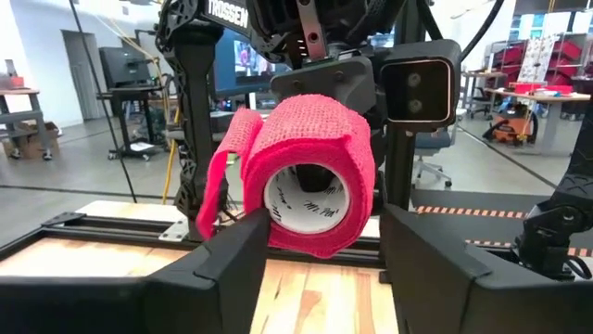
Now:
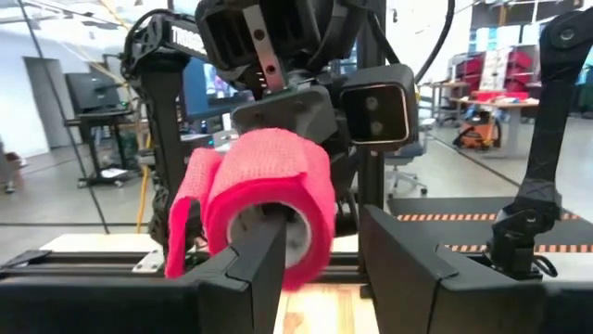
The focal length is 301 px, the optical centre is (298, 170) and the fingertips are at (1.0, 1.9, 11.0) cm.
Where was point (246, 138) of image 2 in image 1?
[288, 102]
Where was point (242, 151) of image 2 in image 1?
[284, 113]
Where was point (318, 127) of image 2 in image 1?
[357, 99]
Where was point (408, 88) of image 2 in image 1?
[455, 65]
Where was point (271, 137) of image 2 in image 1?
[314, 102]
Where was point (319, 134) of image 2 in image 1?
[359, 105]
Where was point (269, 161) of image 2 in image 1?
[312, 123]
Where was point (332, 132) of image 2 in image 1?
[370, 105]
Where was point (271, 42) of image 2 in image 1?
[315, 7]
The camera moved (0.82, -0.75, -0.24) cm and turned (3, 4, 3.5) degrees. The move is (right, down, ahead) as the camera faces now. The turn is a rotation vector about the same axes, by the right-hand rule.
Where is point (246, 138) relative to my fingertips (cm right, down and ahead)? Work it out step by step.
Same point in image 1: (288, 102)
Lens distortion: small
Without the rotation = (288, 102) rotated by (-3, -4, -3.5) degrees = (263, 119)
Disparity in y = 119 − 138 = -19 px
Pixels from centre = 119 − 170 = -51 px
Depth = (focal length × move down − pixels from centre × move ahead) ÷ disparity = (301 × (-0.75) − (-51) × (-0.24)) ÷ (-19) = (-225.75 − 12.24) ÷ (-19) = -237.99 ÷ (-19) = 12.5 cm
Right of the camera = (x − centre x) × depth ÷ focal length = (246 − 298) × 12.5 ÷ 301 = -2.2 cm
Down from the camera = (y − centre y) × depth ÷ focal length = (138 − 170) × 12.5 ÷ 301 = -1.3 cm
Offset = (right, down, depth) − fingertips = (-2.2, -1.3, 12.5) − (1.0, 1.9, 11.0) = (-3.2, -3.2, 1.5) cm
Is that point where the fingertips would close? no
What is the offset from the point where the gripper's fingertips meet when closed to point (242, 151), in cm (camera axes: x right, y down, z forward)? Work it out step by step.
Same point in image 1: (284, 113)
Lens distortion: small
Without the rotation = (284, 113) rotated by (-3, -4, -3.5) degrees = (260, 130)
Disparity in y = 130 − 151 = -21 px
Pixels from centre = 130 − 170 = -40 px
Depth = (focal length × move down − pixels from centre × move ahead) ÷ disparity = (301 × (-0.75) − (-40) × (-0.24)) ÷ (-21) = (-225.75 − 9.6) ÷ (-21) = -235.35 ÷ (-21) = 11.2 cm
Right of the camera = (x − centre x) × depth ÷ focal length = (242 − 298) × 11.2 ÷ 301 = -2.1 cm
Down from the camera = (y − centre y) × depth ÷ focal length = (151 − 170) × 11.2 ÷ 301 = -0.7 cm
Offset = (right, down, depth) − fingertips = (-2.1, -0.7, 11.2) − (1.0, 1.9, 11.0) = (-3.1, -2.6, 0.2) cm
Is that point where the fingertips would close? no
